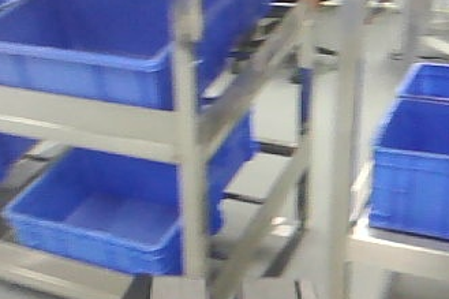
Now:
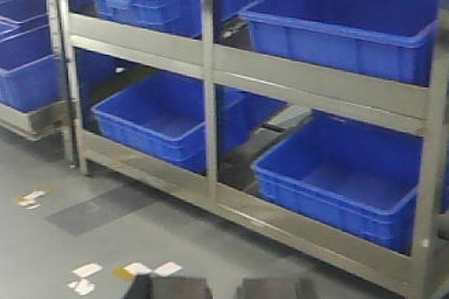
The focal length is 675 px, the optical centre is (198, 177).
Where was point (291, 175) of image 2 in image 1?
[51, 217]
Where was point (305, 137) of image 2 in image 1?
[65, 170]
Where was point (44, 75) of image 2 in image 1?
out of view
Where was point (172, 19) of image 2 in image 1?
out of view
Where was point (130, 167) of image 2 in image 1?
out of view
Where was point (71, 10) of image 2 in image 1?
out of view
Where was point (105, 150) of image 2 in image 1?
out of view
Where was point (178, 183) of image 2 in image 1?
out of view
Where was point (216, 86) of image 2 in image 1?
out of view
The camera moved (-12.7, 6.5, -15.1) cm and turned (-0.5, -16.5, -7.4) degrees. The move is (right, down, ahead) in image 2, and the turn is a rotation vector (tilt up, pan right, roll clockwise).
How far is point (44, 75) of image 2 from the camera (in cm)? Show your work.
Match in image 1: out of view, so can't triangulate
Estimated depth: about 229.1 cm
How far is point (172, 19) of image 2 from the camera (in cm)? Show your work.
Match in image 1: out of view, so can't triangulate
Estimated depth: about 181.9 cm
